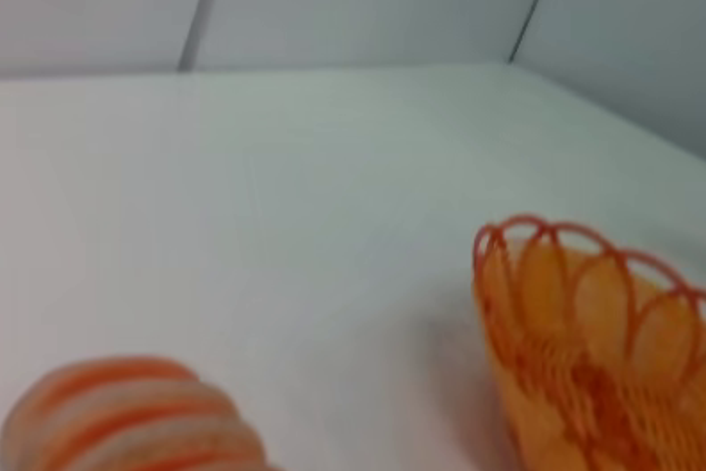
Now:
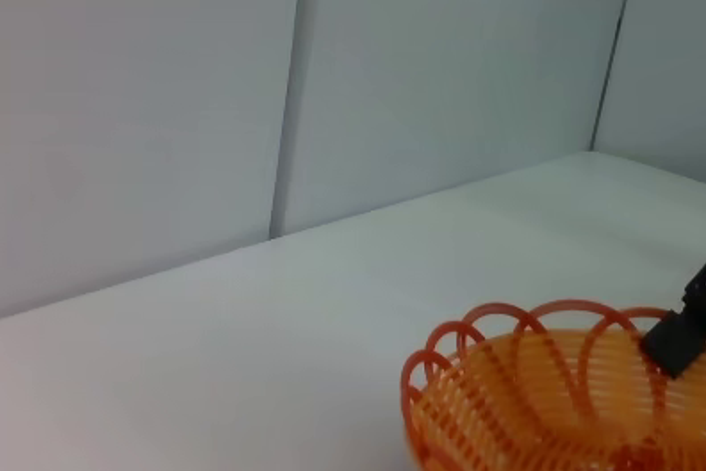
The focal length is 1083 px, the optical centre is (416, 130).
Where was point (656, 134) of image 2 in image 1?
[578, 60]
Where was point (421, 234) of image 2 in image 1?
[333, 101]
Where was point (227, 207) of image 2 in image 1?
[143, 31]
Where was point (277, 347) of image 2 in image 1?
[171, 169]
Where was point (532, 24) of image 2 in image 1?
out of view
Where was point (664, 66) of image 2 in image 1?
out of view
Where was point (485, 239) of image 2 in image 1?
[395, 119]
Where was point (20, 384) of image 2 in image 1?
out of view
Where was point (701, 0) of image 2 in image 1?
out of view
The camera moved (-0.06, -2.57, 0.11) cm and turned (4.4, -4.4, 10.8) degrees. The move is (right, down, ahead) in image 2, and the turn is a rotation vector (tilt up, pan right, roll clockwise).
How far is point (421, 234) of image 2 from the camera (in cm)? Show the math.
Match in image 1: (333, 101)
Lens distortion: small
Corrected for the turn = (333, 101) rotated by (-4.4, 4.4, -10.8) degrees = (420, 192)
Shift in y = 192 − 234 = -42 px
Pixels from centre = 192 − 130 = 62 px
Depth = (focal length × move down − pixels from centre × move ahead) ÷ shift = (1083 × (-2.57) − 62 × 0.11) ÷ (-42) = (-2783.31 − 6.82) ÷ (-42) = -2790.13 ÷ (-42) = 66.4 cm
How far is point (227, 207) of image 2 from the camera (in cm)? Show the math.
Match in image 1: (143, 31)
Lens distortion: small
Corrected for the turn = (143, 31) rotated by (-4.4, 4.4, -10.8) degrees = (224, 159)
Shift in y = 159 − 207 = -48 px
Pixels from centre = 159 − 130 = 29 px
Depth = (focal length × move down − pixels from centre × move ahead) ÷ shift = (1083 × (-2.57) − 29 × 0.11) ÷ (-48) = (-2783.31 − 3.19) ÷ (-48) = -2786.5 ÷ (-48) = 58.1 cm
